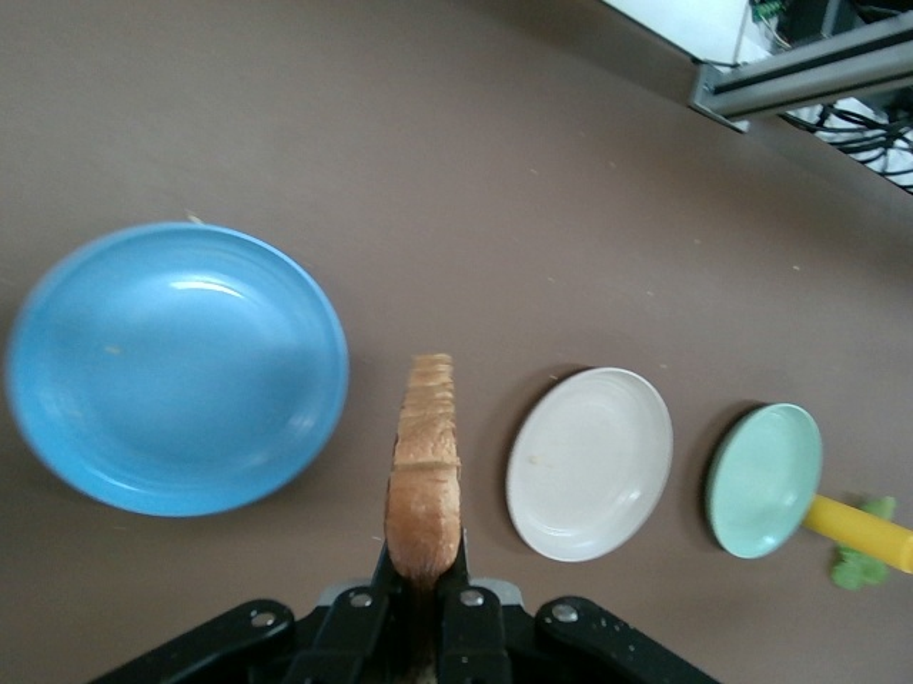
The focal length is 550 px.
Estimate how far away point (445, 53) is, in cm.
42.8
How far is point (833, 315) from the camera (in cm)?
71.6
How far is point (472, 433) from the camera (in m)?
0.50
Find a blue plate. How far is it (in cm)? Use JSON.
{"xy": [179, 359], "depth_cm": 37.5}
